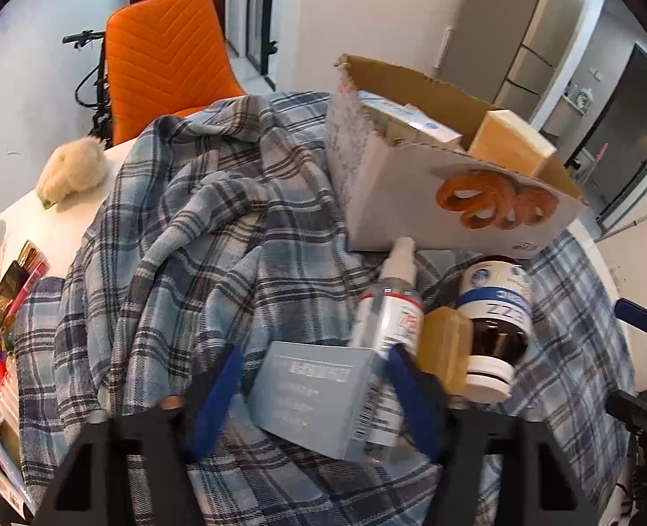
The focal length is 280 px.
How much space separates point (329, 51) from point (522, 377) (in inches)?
60.52

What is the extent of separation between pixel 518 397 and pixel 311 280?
0.184 meters

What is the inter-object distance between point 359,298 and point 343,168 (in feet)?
0.294

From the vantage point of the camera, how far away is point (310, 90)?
130.8cm

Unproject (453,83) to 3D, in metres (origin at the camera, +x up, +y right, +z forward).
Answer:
(1.124, 0.812, 1.304)

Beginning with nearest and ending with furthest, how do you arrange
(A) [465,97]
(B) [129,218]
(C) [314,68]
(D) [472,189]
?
(D) [472,189]
(B) [129,218]
(A) [465,97]
(C) [314,68]

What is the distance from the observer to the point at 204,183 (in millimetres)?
179

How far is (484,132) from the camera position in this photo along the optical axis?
0.178 m

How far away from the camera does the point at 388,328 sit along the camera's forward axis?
132mm

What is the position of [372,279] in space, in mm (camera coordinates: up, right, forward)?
(-10, 32, 178)

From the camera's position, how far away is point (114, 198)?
6.30 inches

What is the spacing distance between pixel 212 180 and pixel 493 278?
0.197 m

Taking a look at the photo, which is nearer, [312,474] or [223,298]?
[312,474]

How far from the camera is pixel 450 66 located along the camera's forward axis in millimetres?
1251

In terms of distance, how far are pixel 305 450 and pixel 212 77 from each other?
0.991 m

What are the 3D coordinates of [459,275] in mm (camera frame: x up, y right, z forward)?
(-9, 101, 188)

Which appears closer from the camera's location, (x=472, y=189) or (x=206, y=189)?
(x=472, y=189)

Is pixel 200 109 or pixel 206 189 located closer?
pixel 206 189

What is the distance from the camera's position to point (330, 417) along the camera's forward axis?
0.308ft

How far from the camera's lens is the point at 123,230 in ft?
0.527

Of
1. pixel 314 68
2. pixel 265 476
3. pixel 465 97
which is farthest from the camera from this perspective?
pixel 314 68

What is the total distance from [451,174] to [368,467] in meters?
0.162

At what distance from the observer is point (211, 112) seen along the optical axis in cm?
25.4
